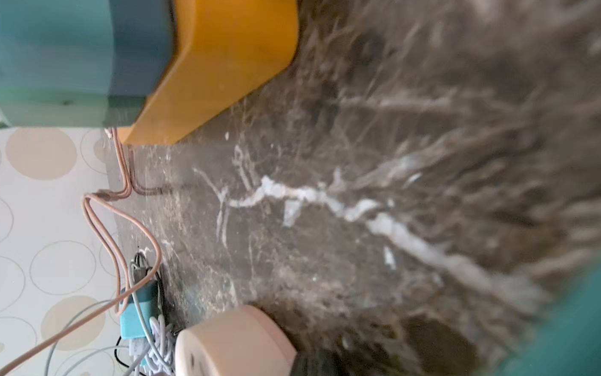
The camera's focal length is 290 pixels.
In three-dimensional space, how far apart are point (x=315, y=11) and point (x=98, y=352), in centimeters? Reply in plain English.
From point (x=315, y=11) to point (x=98, y=352) it is 81 cm.
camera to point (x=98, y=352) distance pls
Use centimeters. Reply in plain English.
Along the camera's viewing axis, point (x=98, y=352) is 63 cm out.
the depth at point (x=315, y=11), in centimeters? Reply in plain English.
The camera sees point (x=315, y=11) at a depth of 8 cm.
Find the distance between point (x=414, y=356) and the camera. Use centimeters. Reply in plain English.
The estimated depth of point (x=414, y=356) from the camera is 7 cm.
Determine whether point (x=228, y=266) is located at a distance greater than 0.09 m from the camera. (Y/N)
Y
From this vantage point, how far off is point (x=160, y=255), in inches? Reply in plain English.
The estimated depth of point (x=160, y=255) from the camera is 11 in.
